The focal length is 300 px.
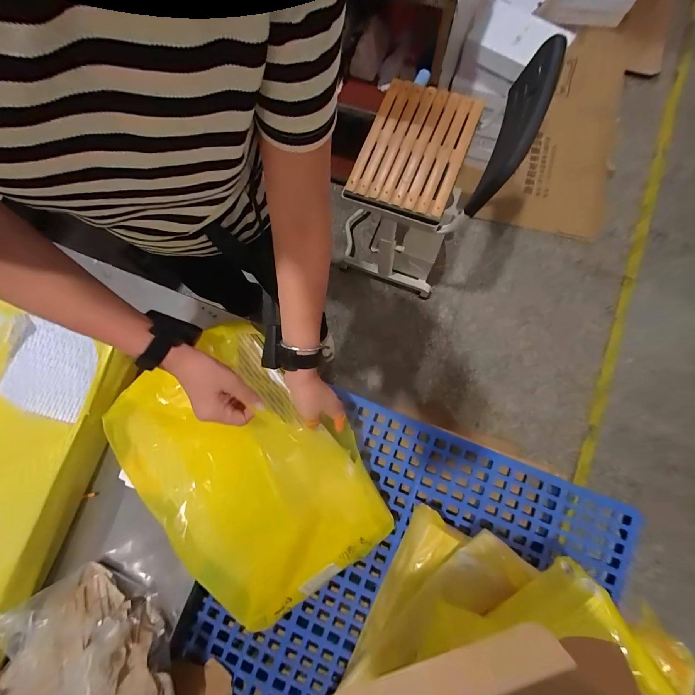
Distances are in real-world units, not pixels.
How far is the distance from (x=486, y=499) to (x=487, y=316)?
957 mm

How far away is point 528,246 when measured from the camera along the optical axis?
136.2 cm

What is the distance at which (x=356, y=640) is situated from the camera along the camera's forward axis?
0.56 meters

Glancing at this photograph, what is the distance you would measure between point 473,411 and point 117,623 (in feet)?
3.94

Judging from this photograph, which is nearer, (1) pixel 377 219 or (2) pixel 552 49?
(2) pixel 552 49

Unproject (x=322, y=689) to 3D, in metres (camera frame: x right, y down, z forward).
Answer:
(-0.045, 0.628, 0.548)

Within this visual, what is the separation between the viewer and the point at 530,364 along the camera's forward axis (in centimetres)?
129.5

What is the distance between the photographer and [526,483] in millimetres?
588

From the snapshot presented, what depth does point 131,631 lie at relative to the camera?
491 mm

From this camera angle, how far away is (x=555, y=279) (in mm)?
1408

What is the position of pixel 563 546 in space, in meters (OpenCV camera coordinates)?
(0.407, 0.374, 0.562)

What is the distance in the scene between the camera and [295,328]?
41.1cm

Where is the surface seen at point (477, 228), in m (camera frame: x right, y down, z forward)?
(0.614, -0.561, 1.414)

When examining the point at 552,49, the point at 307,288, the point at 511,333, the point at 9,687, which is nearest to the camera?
the point at 307,288

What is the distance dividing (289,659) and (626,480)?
1403 millimetres

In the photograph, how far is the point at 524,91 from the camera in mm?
706

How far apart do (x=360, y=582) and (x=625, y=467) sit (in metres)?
1.31

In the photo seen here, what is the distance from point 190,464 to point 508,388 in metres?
1.24

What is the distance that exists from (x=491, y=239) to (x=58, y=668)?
1816 mm

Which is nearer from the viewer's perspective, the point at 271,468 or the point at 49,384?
the point at 271,468

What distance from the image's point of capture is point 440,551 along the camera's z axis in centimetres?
48.2

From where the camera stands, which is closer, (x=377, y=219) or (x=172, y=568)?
(x=172, y=568)

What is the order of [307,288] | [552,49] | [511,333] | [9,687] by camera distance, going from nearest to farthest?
[307,288] → [9,687] → [552,49] → [511,333]
